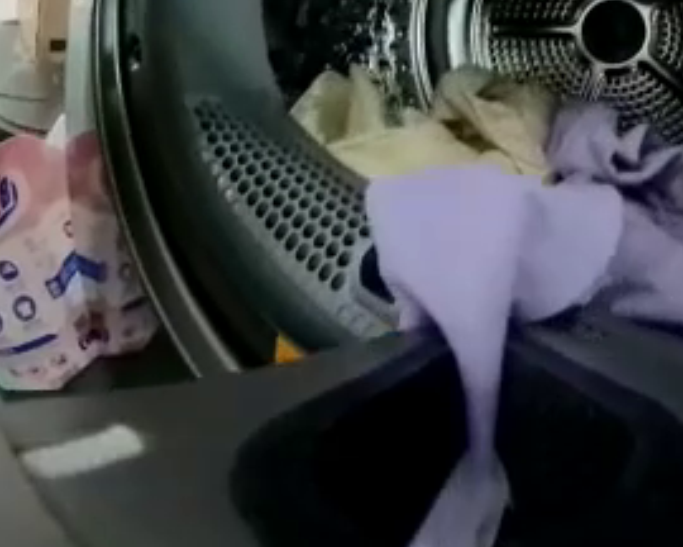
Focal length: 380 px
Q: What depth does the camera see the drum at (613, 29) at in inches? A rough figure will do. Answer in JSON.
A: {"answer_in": 14}
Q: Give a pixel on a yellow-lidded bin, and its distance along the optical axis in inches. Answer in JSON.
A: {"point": null, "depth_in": null}
